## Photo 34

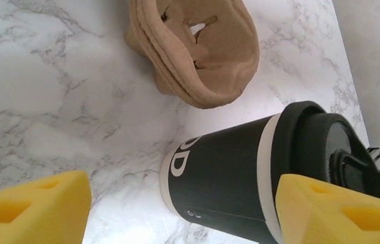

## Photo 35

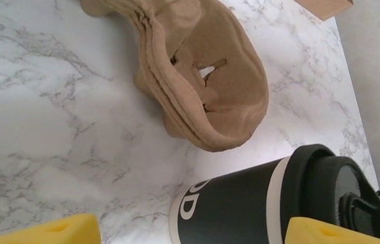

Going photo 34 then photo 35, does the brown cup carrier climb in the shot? no
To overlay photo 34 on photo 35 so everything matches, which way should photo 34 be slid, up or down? down
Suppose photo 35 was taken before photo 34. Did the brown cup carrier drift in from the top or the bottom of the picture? the bottom
